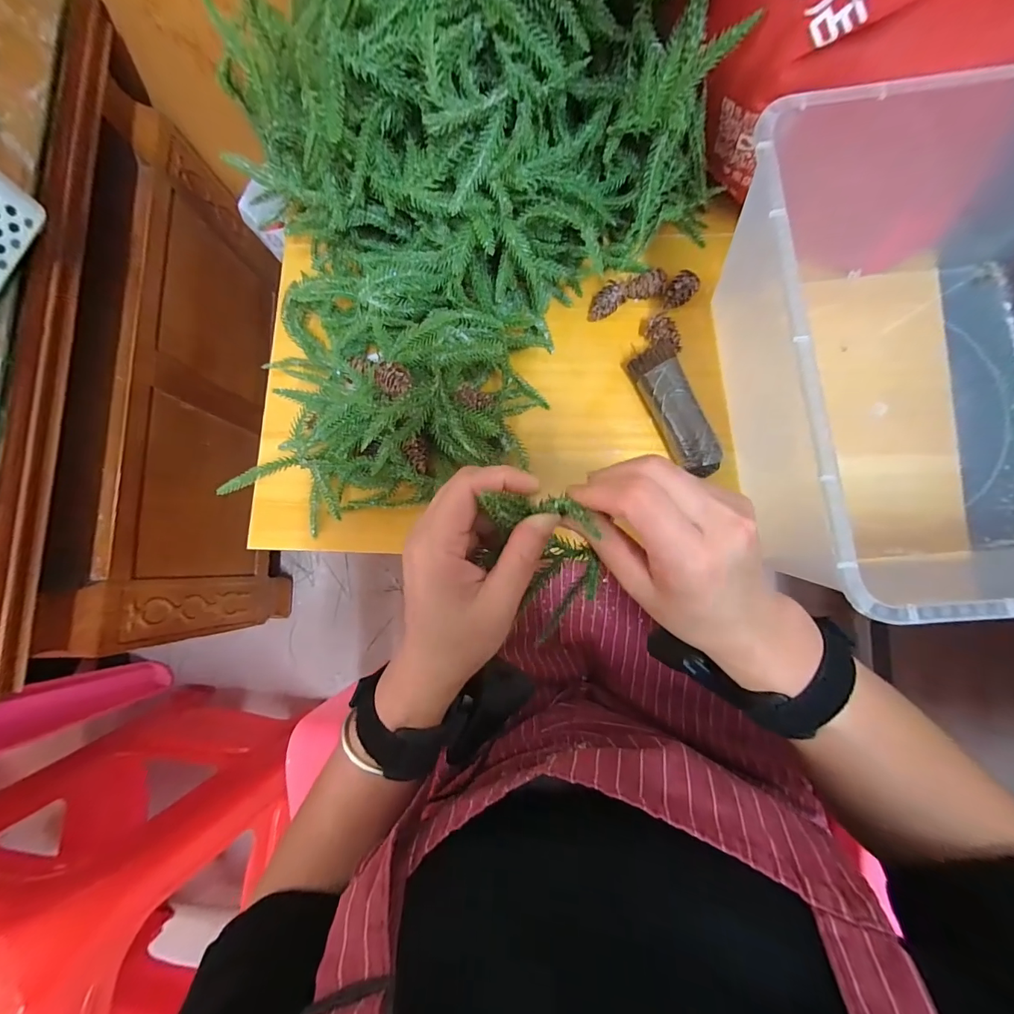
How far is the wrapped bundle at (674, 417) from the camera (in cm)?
35.8
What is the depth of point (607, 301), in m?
0.366
